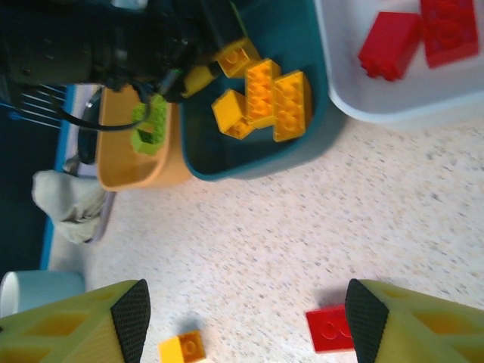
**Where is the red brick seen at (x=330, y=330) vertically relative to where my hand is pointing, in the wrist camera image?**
down 13.3 centimeters

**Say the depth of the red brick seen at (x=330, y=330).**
23.1 centimeters

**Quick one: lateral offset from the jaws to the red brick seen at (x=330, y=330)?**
right 6.7 centimeters

